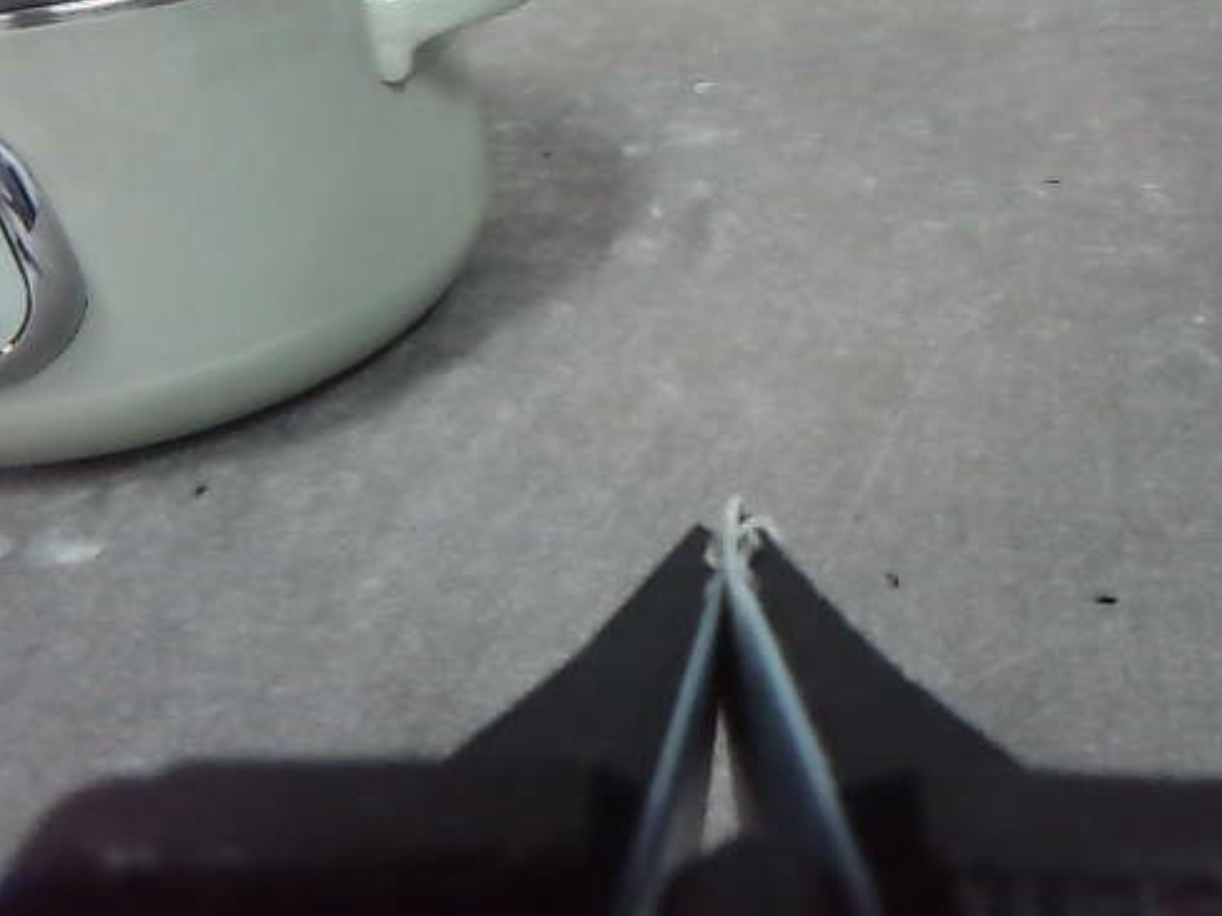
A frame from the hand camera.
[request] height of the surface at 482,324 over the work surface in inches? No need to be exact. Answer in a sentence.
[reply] The surface at 482,324 is 0 inches above the work surface.
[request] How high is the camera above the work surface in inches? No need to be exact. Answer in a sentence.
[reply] The camera is 8 inches above the work surface.
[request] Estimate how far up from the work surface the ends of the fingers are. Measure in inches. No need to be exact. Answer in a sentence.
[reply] To bring its tips level with the work surface, the hand must descend 5 inches.
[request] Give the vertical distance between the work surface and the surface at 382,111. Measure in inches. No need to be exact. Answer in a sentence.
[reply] The surface at 382,111 is 4 inches above the work surface.
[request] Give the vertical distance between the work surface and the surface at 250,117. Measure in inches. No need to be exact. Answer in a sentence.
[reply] The surface at 250,117 is 4 inches above the work surface.
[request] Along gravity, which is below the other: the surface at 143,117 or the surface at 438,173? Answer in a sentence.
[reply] The one that's lower is the surface at 438,173.
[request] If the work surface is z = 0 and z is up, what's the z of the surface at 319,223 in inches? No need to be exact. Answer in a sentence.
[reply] The surface at 319,223 is 3 inches above the work surface.
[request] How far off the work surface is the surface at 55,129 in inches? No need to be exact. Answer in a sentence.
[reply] Relative to the work surface, the height of the surface at 55,129 is 4 inches.
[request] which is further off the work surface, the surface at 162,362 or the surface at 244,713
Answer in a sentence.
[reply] The one that's higher is the surface at 162,362.
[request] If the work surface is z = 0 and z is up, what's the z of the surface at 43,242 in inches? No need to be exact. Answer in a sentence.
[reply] Relative to the work surface, the height of the surface at 43,242 is 3 inches.
